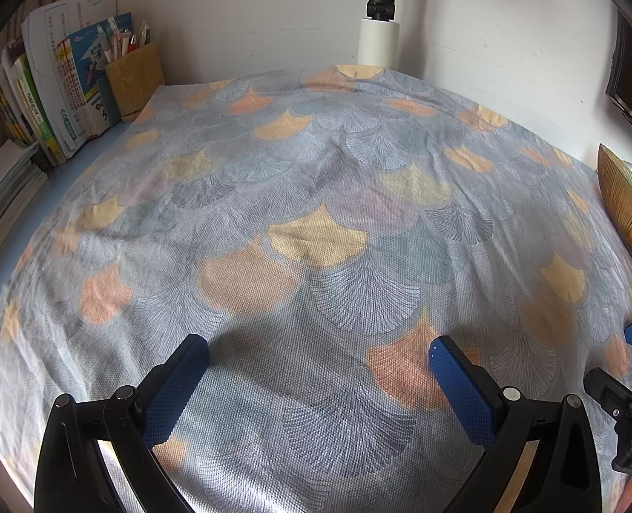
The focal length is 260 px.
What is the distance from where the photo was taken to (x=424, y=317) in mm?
120

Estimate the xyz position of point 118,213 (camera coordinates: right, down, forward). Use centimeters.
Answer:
(-16.1, -3.6, 16.7)

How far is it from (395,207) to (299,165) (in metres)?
0.078

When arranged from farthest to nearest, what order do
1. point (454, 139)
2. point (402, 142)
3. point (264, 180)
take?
point (454, 139) > point (402, 142) > point (264, 180)

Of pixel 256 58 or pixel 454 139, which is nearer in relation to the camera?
pixel 454 139

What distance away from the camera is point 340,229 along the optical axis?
0.154m

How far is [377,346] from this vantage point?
11.2 cm

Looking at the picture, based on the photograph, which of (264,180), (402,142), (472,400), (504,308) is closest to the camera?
(472,400)

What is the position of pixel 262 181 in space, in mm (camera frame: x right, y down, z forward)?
(-39, -54, 181)

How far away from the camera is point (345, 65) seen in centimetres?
24.4

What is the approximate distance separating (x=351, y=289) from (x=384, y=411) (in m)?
0.061

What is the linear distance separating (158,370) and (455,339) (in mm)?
130

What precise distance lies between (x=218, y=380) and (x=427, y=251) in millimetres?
131

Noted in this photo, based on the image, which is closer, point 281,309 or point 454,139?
point 281,309

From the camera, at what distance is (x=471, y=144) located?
0.233 m

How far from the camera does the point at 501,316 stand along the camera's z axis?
117mm

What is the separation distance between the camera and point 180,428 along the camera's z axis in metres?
0.086

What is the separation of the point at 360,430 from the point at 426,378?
0.124 feet

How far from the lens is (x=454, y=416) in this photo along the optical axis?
0.292 feet

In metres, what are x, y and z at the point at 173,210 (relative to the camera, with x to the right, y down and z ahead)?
(-0.102, -0.034, 0.166)

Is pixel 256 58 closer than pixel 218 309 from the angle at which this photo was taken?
No

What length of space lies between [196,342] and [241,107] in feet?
0.907

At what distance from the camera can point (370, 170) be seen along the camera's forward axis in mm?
188
